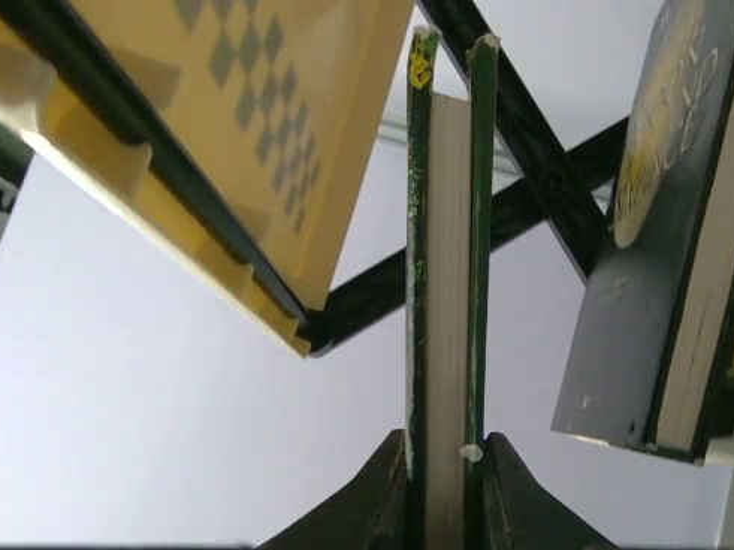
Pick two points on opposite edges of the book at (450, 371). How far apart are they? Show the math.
Physical size ≈ 1.3 cm
Edge pixels: (407, 370), (483, 372)
Size in pixels = √((483 - 407)² + (372 - 370)²) = 76 px
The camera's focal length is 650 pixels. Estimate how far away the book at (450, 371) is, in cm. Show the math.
Depth = focal length · physical size / size in pixels = 650 · 1.3 / 76 = 11.1 cm
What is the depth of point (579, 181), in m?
0.336
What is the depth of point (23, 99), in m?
0.095
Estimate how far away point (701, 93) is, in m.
0.208
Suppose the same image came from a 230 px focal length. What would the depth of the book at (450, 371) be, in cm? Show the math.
Depth = focal length · physical size / size in pixels = 230 · 1.3 / 76 = 3.9 cm
